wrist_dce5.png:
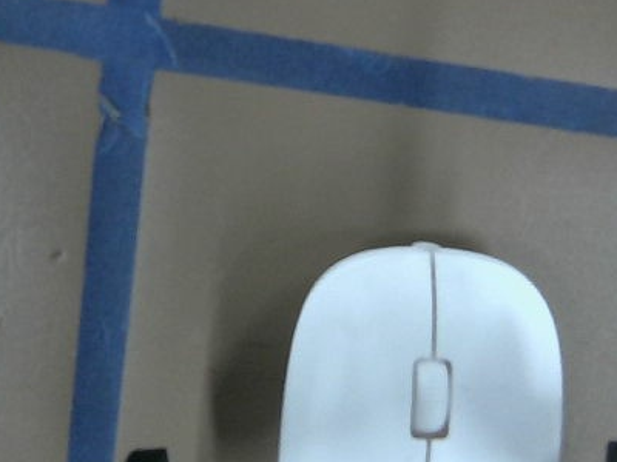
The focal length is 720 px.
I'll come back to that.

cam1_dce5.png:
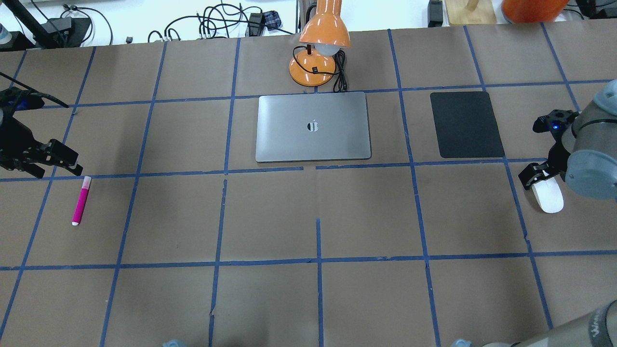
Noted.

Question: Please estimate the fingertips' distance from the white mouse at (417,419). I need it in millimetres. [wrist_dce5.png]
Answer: Around 26 mm, I'd say.

